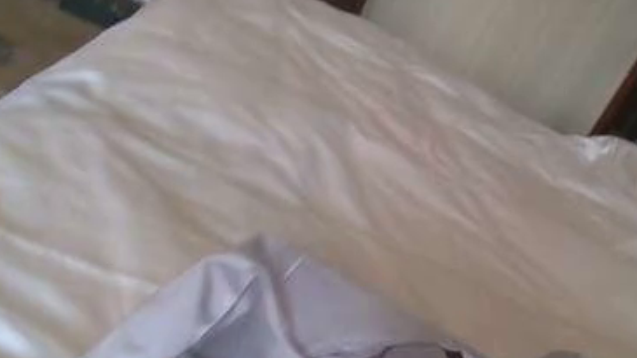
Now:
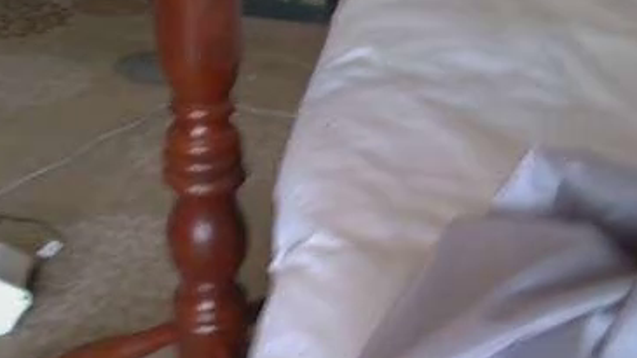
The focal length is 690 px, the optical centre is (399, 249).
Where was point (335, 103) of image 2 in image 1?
[1, 121]
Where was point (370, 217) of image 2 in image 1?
out of view
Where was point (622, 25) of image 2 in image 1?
[403, 139]
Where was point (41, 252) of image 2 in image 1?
out of view
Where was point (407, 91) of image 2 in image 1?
[104, 134]
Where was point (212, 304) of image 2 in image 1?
out of view
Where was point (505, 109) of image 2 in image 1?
[217, 187]
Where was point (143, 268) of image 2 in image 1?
out of view
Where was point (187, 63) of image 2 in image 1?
out of view
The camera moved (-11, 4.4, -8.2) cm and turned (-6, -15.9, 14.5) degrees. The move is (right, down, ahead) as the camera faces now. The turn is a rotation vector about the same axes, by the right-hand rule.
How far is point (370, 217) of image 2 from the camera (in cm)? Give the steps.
Same point in image 1: out of view, so can't triangulate
Estimated depth ~ 46.2 cm
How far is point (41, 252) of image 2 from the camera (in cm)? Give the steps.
Same point in image 1: out of view, so can't triangulate
Estimated depth ~ 137.7 cm
